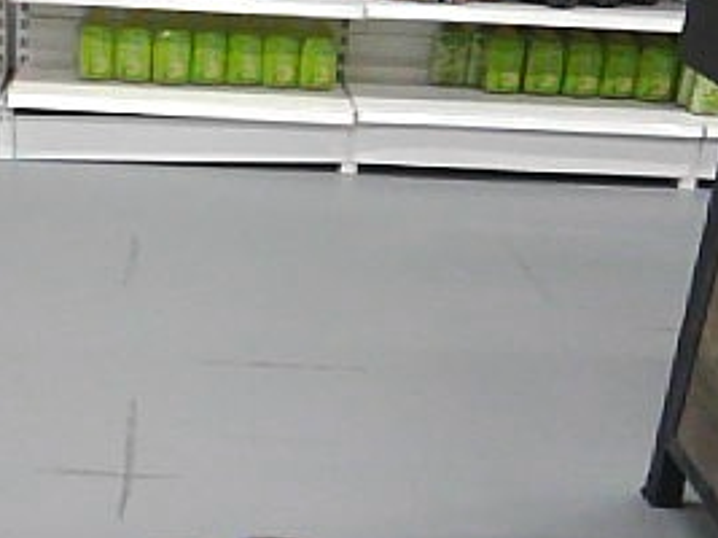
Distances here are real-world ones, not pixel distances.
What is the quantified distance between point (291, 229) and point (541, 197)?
72.6cm

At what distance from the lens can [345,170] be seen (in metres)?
3.56

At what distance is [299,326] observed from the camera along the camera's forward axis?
2590 millimetres

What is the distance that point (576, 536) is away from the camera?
6.463 ft

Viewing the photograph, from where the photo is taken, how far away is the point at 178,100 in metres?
3.48

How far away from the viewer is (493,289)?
286.6 cm

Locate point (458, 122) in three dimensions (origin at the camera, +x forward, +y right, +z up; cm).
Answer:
(352.1, 25.2, 37.9)

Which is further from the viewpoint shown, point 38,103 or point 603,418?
point 38,103

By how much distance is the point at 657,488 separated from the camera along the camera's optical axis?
2072 millimetres

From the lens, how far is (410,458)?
214.3 cm

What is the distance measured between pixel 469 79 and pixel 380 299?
3.954 ft

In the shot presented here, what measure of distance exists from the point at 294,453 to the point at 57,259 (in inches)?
36.22

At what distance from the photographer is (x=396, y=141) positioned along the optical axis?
11.542 ft

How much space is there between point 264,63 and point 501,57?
64.5 centimetres

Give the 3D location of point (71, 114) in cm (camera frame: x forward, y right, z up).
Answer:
(338.5, -73.9, 39.9)

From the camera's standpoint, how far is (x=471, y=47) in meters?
3.74

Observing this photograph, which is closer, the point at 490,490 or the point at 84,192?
the point at 490,490

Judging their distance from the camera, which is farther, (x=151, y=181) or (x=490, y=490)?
(x=151, y=181)

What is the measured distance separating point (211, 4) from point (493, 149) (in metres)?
0.83

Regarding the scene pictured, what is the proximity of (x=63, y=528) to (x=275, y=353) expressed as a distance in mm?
702

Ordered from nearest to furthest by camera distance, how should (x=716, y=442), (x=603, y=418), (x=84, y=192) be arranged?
(x=716, y=442), (x=603, y=418), (x=84, y=192)

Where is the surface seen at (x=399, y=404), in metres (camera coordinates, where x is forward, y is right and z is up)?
(2.313, 0.068, -0.235)

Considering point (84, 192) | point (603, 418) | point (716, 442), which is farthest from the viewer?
point (84, 192)
